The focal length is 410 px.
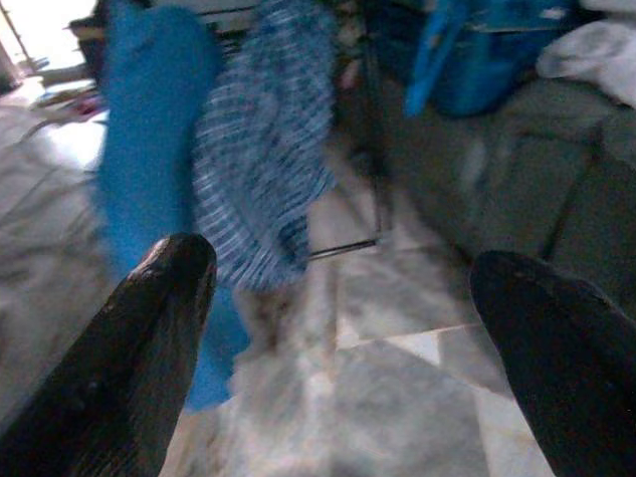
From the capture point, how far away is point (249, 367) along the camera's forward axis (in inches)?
36.95

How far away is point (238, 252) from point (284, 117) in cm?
16.1

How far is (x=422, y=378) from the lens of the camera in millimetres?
886

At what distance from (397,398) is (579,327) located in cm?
86.7

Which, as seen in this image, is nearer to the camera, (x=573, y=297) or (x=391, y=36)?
(x=573, y=297)

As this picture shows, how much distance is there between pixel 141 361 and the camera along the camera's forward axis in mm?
61

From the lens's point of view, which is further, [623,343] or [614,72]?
[614,72]

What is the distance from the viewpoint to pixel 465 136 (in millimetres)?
869

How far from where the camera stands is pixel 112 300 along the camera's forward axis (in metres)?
0.07

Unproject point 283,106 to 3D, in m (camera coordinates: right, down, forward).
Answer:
(-0.038, -0.147, 0.455)

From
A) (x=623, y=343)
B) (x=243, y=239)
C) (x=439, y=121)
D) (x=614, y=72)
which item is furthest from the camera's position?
(x=439, y=121)

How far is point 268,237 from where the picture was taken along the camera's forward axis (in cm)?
47.5

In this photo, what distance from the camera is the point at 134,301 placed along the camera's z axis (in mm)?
68

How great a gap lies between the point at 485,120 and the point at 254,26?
0.61 metres

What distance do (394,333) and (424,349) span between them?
0.08m

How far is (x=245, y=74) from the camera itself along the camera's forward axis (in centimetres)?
40.9

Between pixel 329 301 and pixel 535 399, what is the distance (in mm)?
991

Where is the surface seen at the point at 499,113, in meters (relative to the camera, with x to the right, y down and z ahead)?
(0.362, -0.248, 0.799)

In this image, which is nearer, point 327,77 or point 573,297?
point 573,297

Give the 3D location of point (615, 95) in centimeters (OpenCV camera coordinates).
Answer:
(46.9, -22.5, 62.9)

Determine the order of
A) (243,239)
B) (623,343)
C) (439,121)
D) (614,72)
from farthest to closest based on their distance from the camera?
(439,121) > (614,72) > (243,239) > (623,343)

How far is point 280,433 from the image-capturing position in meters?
0.82

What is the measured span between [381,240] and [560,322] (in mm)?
1071
